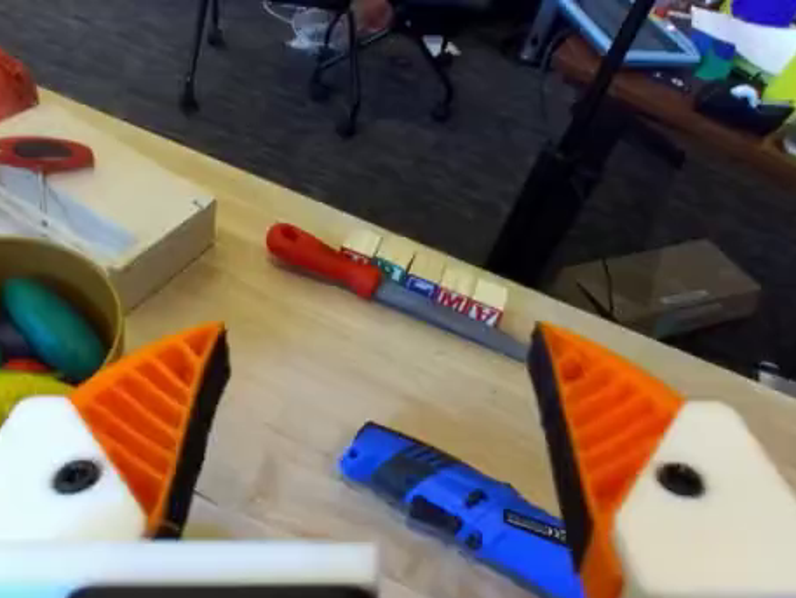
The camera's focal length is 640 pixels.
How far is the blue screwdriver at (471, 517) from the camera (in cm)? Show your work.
Physical size ≈ 4.7 cm
Edge pixels: (456, 544), (492, 480)
Size in the image = √((492 - 456)² + (544 - 480)²) = 73 px
Distance = focal length · physical size / size in the image = 640 · 4.7 / 73 = 41.2 cm
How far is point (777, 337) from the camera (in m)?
2.05
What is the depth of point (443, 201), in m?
2.18
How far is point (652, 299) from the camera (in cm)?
183.0
